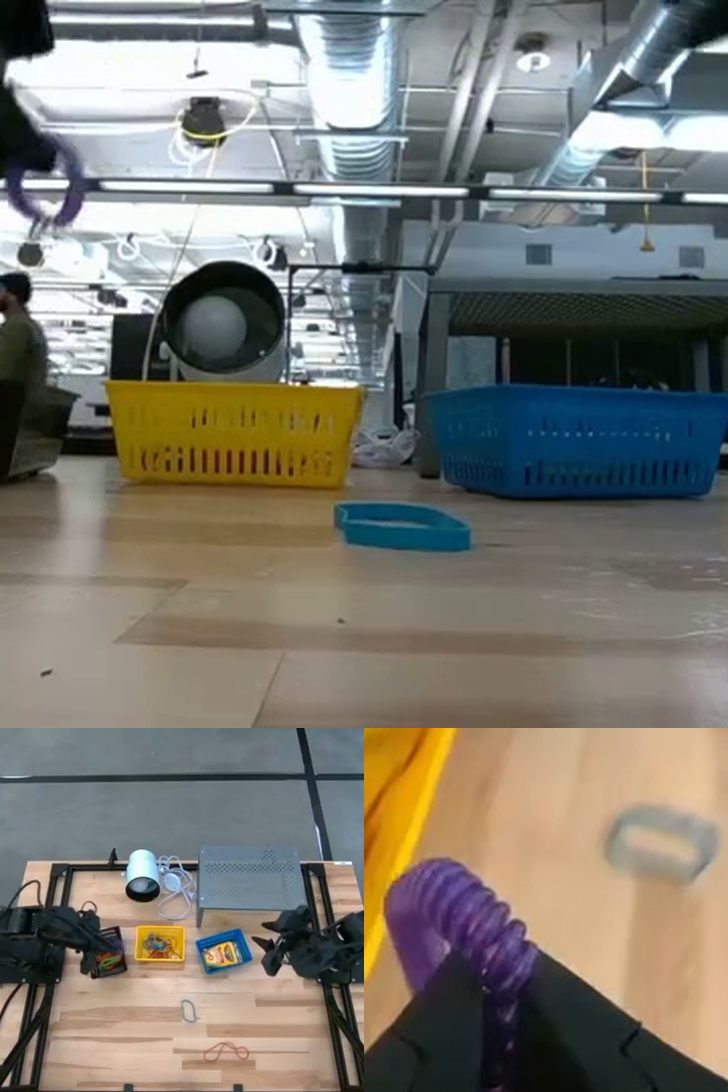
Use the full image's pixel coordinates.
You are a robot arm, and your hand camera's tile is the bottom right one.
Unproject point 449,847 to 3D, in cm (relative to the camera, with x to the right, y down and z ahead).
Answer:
(-5.0, -3.2, 33.3)

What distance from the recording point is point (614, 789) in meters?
0.40

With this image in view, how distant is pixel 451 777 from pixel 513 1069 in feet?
0.92

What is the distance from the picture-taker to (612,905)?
365 mm

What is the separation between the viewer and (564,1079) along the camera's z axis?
72mm

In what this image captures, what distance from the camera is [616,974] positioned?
1.142ft

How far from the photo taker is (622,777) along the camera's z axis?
0.41 meters

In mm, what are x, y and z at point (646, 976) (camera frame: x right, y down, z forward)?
(51, 34, 356)

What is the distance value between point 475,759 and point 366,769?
0.233 feet

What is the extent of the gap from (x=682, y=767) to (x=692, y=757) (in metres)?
0.01

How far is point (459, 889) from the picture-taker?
102 millimetres

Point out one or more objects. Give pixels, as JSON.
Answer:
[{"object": "purple coiled ring", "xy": [459, 914]}]

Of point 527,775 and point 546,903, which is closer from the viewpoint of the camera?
point 546,903

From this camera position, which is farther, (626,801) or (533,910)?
(626,801)

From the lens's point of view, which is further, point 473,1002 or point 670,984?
point 670,984

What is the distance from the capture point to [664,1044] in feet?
0.24

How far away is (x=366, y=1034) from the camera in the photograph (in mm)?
276

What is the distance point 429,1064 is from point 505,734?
0.34m
